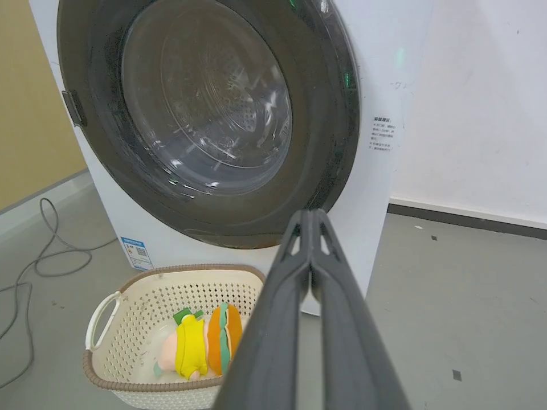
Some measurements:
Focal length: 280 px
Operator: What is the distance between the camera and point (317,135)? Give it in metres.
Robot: 0.36
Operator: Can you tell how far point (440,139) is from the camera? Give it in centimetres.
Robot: 78
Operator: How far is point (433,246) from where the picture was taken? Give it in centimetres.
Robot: 83
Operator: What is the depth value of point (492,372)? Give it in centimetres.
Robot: 52
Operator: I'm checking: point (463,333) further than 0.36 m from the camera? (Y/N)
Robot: Y
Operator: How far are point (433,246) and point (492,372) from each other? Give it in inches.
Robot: 15
